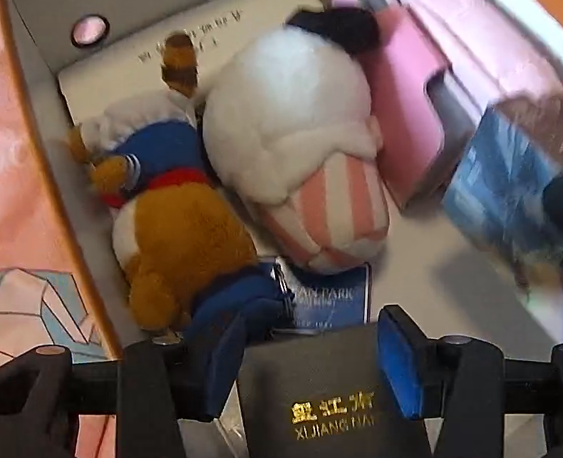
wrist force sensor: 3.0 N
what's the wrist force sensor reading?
3.0 N
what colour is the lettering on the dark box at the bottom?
the lettering is gold.
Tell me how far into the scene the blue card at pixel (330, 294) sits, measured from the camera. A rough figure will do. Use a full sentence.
The blue card at pixel (330, 294) lies at roughly 222 millimeters from the camera.
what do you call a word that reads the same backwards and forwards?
a palindrome
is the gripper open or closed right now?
the gripper is open.
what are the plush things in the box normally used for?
cuddling, play or decoration
